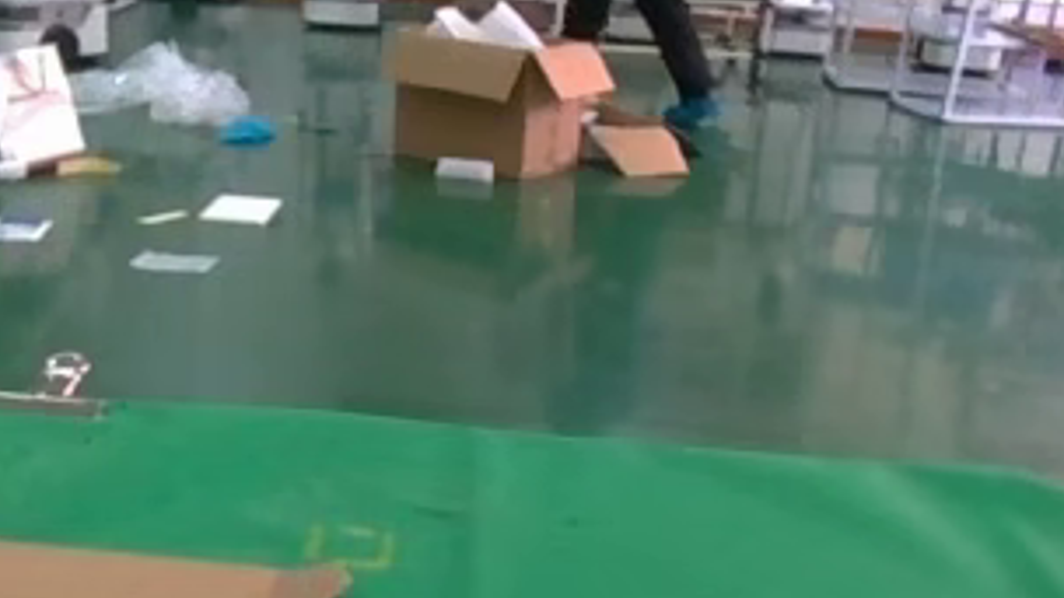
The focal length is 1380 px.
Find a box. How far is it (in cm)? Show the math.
Location: (491, 103)
Edge pixels: (396, 97), (581, 116)
Size in the image = sqrt((581 - 396)^2 + (116 - 97)^2) = 186 px
True size ≈ 57.8 cm
Depth = focal length * true size / size in the image = 1380 * 57.8 / 186 = 428.8 cm
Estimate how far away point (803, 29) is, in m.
5.801
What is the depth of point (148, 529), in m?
0.639
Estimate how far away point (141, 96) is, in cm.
483.3
